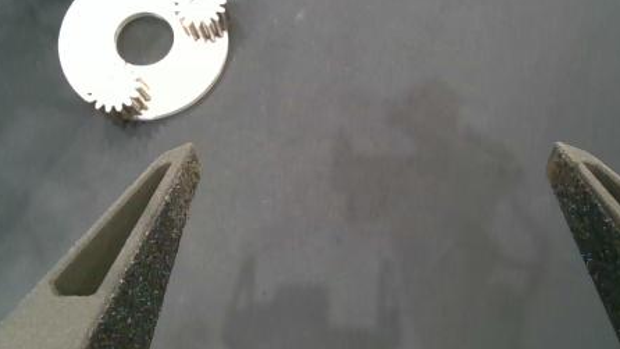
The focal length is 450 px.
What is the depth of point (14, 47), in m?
0.376
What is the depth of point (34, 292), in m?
0.077
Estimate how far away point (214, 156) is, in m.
0.366
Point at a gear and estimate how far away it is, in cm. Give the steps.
Pixel: (203, 15)
Endpoints: (177, 11), (225, 11)
Apparent size = 225 − 177 = 48 px
True size ≈ 4.0 cm
Distance = focal length × true size ÷ apparent size = 450 × 4.0 ÷ 48 = 37.5 cm
